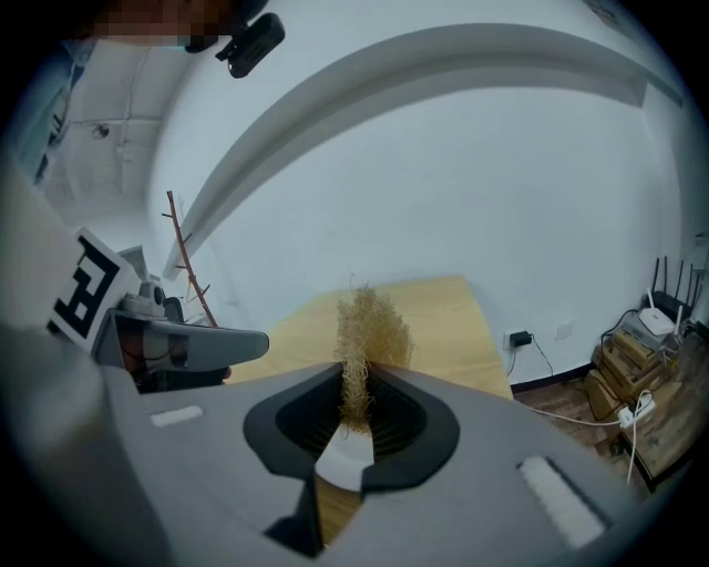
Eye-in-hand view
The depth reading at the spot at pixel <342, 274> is 65 cm.
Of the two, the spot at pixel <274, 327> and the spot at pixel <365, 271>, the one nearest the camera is the spot at pixel <274, 327>.
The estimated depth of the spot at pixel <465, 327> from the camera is 25 cm.
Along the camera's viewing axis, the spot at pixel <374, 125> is 43 cm out.
